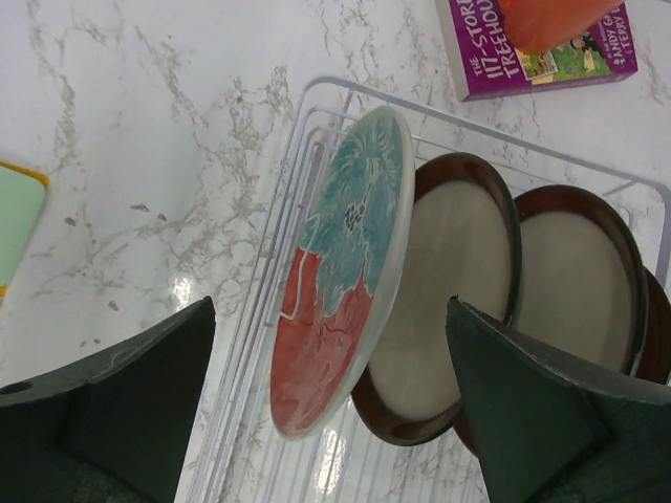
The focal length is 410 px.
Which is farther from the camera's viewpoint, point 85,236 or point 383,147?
point 85,236

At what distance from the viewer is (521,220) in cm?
33.0

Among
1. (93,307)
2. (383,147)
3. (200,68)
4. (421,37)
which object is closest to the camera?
(383,147)

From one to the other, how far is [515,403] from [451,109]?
389mm

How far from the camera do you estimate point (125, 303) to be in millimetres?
367

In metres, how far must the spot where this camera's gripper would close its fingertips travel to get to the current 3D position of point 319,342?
0.139

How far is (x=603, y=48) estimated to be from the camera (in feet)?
1.407

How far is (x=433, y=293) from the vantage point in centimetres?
29.0

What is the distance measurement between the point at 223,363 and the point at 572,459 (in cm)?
34.2

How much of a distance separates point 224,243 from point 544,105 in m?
0.368

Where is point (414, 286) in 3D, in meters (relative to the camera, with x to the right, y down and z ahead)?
(0.061, 0.026, 0.309)

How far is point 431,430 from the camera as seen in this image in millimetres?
229

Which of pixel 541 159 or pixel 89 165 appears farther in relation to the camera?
pixel 541 159

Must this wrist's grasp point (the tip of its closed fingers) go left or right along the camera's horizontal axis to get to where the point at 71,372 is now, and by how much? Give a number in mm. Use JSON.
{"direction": "left", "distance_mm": 53}

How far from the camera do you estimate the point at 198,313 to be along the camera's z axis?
0.436 feet

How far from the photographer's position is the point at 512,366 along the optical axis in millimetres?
94

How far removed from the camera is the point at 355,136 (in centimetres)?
29.9

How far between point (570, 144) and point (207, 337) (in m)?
0.450

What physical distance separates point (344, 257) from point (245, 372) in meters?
0.161

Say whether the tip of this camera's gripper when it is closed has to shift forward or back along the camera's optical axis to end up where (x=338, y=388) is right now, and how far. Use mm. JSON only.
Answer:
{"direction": "forward", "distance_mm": 32}

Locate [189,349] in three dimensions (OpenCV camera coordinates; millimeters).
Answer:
(-44, 29, 124)

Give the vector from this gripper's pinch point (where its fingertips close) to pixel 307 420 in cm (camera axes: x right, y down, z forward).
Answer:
(-1.1, 6.6, 6.1)

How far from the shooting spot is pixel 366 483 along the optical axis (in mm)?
382

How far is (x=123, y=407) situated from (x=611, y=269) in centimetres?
25.9

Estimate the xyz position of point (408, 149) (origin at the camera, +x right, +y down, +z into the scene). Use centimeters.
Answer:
(3.5, -4.8, 19.1)

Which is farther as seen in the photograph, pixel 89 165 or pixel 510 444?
pixel 89 165

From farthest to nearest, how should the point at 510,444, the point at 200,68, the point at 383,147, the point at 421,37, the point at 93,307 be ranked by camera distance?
1. the point at 421,37
2. the point at 200,68
3. the point at 93,307
4. the point at 383,147
5. the point at 510,444
